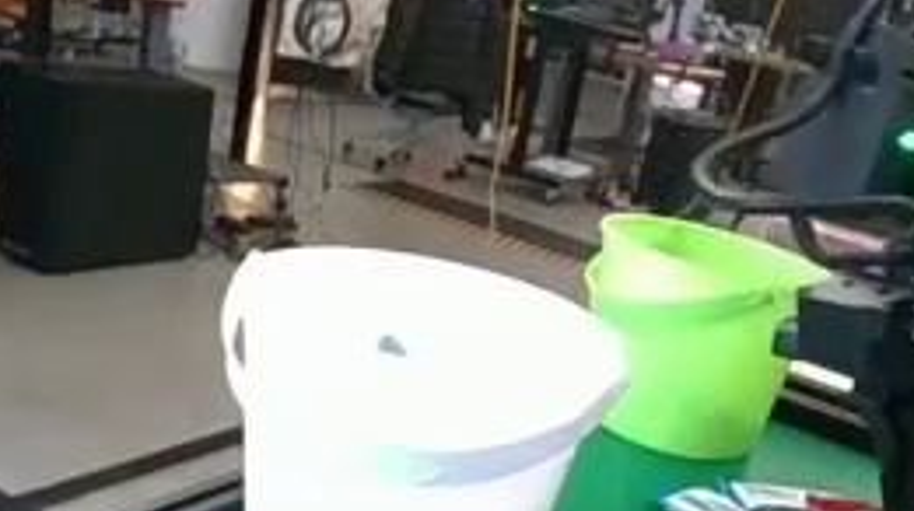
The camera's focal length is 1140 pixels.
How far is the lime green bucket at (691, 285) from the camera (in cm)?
68.4
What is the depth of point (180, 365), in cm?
297.4
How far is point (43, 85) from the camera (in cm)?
322.6
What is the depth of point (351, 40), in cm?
503.0
